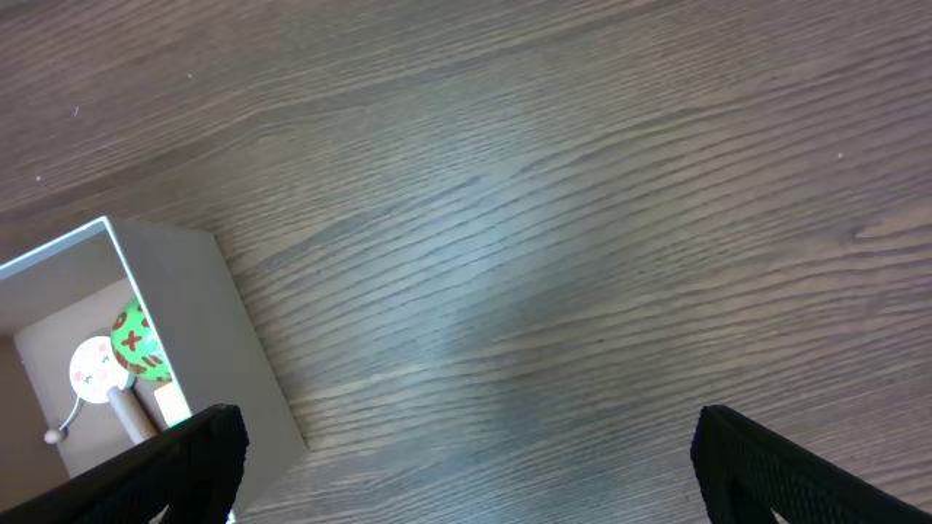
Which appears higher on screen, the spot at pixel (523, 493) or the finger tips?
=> the finger tips
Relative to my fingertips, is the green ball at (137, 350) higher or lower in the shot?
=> higher
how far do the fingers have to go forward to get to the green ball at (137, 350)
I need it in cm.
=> 17.4cm
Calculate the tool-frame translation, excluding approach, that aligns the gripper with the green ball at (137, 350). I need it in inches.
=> 8.2in left and 4.1in down
